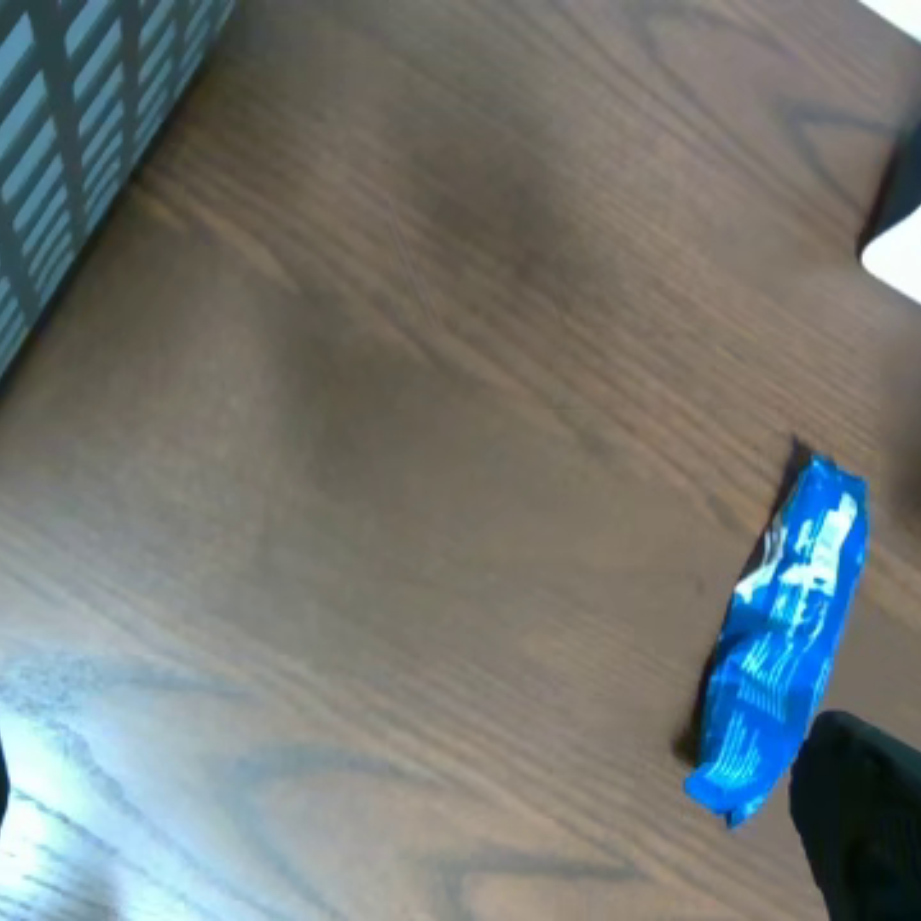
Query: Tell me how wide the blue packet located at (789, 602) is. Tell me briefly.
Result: The estimated width of the blue packet located at (789, 602) is 5.9cm.
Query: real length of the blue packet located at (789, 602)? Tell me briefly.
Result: The longest visible dimension of the blue packet located at (789, 602) is 19.4cm.
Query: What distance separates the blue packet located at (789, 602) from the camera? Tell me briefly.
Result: Relative to the camera, the blue packet located at (789, 602) sits at a depth of 44.4cm.
